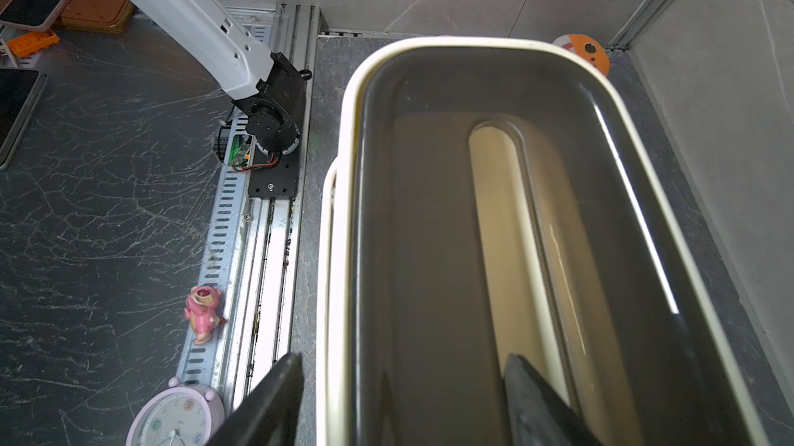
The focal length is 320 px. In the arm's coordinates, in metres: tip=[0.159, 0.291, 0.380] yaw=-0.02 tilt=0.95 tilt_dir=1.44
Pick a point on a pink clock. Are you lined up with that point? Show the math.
Pink clock: at (179, 419)
Spot straight below the gripper: (367, 365)
Offset right in the image ≈ -0.205 m
Offset up in the image ≈ -0.051 m
Image right, in the arm's axes = (cos(yaw), sin(yaw)) = (cos(-0.02), sin(-0.02)) = (1.000, -0.020)
Image up, in the arm's axes = (-sin(yaw), cos(yaw)) = (0.020, 1.000)
Move = offset right * image right + offset up * image up = -0.205 * (1.000, -0.020) + (-0.051) * (0.020, 1.000) = (-0.206, -0.047) m
Target = tip + move = (0.159, 0.291) + (-0.206, -0.047) = (-0.047, 0.244) m
Length of the move = sqrt((-0.206)^2 + (-0.047)^2) = 0.211 m
Lined up (within 0.02 m)? 0.211 >= 0.02, so no
